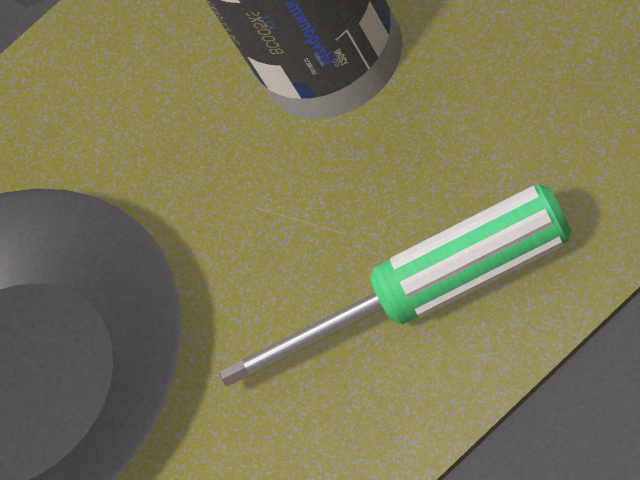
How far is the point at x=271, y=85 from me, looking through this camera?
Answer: 910 millimeters
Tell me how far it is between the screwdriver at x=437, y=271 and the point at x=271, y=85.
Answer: 120 millimeters
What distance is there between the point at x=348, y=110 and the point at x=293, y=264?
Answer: 70 millimeters
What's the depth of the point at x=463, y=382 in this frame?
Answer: 836 millimeters
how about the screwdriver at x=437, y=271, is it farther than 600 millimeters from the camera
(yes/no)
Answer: Yes
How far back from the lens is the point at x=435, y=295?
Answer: 840 millimeters
